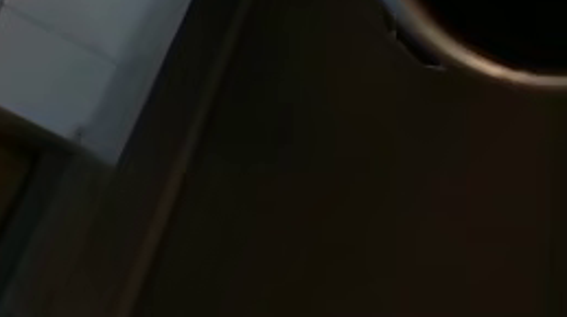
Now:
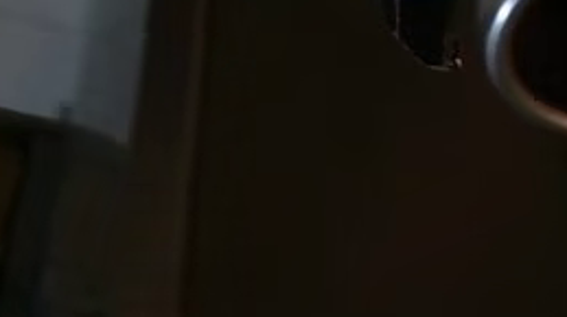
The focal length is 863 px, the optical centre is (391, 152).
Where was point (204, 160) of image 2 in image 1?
[184, 211]
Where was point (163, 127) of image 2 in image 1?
[150, 168]
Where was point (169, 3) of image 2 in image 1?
[193, 48]
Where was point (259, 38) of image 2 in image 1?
[274, 102]
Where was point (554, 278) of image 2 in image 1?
out of view
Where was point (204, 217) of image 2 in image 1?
[167, 269]
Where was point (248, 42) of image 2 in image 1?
[261, 104]
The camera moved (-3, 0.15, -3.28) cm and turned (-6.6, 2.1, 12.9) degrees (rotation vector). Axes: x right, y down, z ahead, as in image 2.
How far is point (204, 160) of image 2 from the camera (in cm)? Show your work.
In image 1: (184, 211)
Lens distortion: small
Without the rotation = (184, 211) rotated by (6.6, -2.1, -12.9) degrees = (159, 161)
Disparity in x = 159 - 204 = -45 px
Pixels from centre = 159 - 391 = -232 px
Depth = (focal length · move right - pixels from centre · move ahead) / disparity = (863 · (-3) - (-232) · (-3.28)) / (-45) = (-2589 - 760.96) / (-45) = -3349.96 / (-45) = 74.4 cm
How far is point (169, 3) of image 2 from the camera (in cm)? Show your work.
In image 1: (193, 48)
Lens distortion: small
Without the rotation = (193, 48) rotated by (6.6, -2.1, -12.9) degrees = (126, -3)
Disparity in x = 126 - 169 = -43 px
Pixels from centre = 126 - 391 = -265 px
Depth = (focal length · move right - pixels from centre · move ahead) / disparity = (863 · (-3) - (-265) · (-3.28)) / (-43) = (-2589 - 869.2) / (-43) = -3458.2 / (-43) = 80.4 cm
